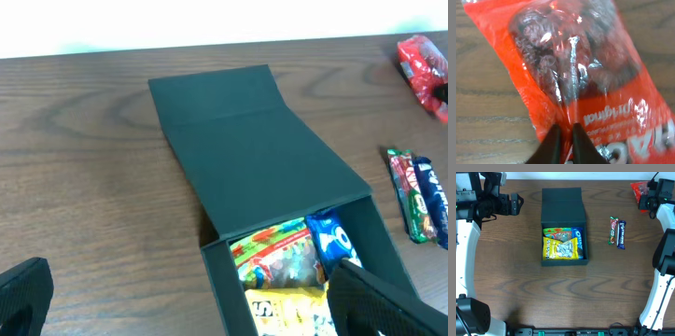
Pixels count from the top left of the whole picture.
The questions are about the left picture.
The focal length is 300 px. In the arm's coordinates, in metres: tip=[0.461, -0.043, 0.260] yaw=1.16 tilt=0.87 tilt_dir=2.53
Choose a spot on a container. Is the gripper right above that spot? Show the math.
Container: pixel (261, 149)
Spot straight below the gripper: (132, 287)
Gap right in the image ≈ 0.149 m
Gap up in the image ≈ 0.168 m
Image right, in the arm's axes = (cos(yaw), sin(yaw)) = (cos(1.16), sin(1.16)) = (0.399, 0.917)
Image up, in the arm's axes = (-sin(yaw), cos(yaw)) = (-0.917, 0.399)
Move = gap right * image right + gap up * image up = 0.149 * (0.399, 0.917) + 0.168 * (-0.917, 0.399) = (-0.095, 0.204) m
Target = tip + move = (0.461, -0.043) + (-0.095, 0.204) = (0.366, 0.161) m
Length of the move = sqrt((-0.095)^2 + 0.204^2) = 0.225 m
Lined up (within 0.02 m)? 0.225 >= 0.02, so no
